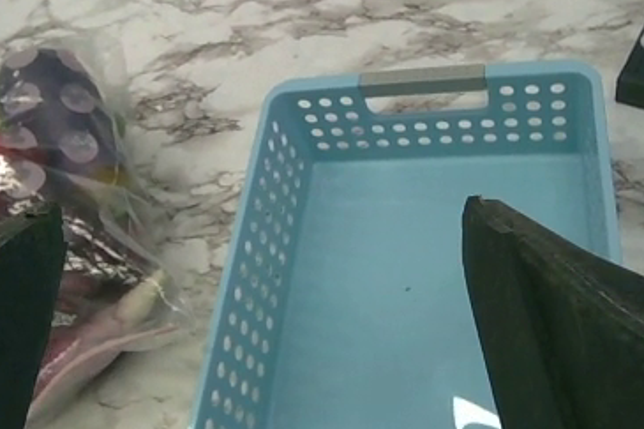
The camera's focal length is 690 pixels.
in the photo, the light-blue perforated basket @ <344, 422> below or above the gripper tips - below
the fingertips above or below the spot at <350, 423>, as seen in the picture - above
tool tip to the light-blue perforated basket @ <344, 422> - 30.3 centimetres
